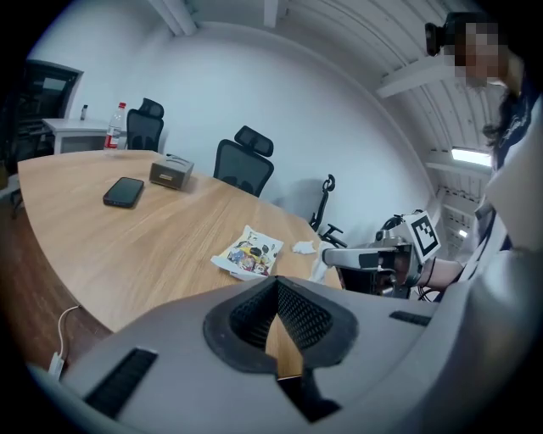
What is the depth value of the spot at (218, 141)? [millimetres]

1324 millimetres

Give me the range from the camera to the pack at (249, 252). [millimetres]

237 millimetres

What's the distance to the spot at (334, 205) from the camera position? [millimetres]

1772 millimetres

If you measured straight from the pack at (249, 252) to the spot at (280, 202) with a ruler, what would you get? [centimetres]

146.3 centimetres

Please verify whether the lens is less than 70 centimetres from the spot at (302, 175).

no

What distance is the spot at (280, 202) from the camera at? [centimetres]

167.4 centimetres

